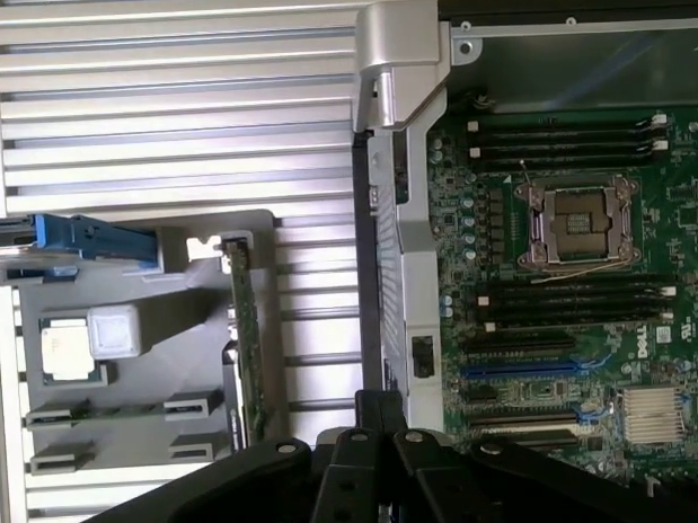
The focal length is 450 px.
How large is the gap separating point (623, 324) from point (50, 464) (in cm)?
47.5

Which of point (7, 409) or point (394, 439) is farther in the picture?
point (7, 409)

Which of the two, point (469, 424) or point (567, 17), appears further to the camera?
point (469, 424)

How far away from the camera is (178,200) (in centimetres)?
37.7

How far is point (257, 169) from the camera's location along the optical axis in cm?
37.8

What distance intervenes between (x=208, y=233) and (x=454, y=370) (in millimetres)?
232

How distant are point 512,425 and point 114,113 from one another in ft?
1.386

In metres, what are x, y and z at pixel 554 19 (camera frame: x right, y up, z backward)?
(0.096, 0.114, -0.209)

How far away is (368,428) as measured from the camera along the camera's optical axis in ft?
0.394

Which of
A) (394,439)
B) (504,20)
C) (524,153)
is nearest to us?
(394,439)

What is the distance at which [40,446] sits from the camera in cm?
36.9

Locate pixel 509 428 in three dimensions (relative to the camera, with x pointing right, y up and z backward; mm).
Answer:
(130, -136, -360)

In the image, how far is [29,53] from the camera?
0.375 m

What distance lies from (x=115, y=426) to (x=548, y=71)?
1.382 feet

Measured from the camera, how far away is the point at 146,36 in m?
0.376

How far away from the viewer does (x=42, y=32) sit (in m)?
0.375

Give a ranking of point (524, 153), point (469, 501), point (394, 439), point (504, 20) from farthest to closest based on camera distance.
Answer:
point (524, 153), point (504, 20), point (394, 439), point (469, 501)

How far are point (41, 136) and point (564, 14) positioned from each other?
400 mm

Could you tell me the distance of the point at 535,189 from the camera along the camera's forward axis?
1.170ft

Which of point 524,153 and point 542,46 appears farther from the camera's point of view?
point 524,153

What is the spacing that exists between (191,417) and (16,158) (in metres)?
0.266

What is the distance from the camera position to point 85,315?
35.9cm

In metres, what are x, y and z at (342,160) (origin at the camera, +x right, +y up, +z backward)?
(-0.006, 0.085, -0.377)
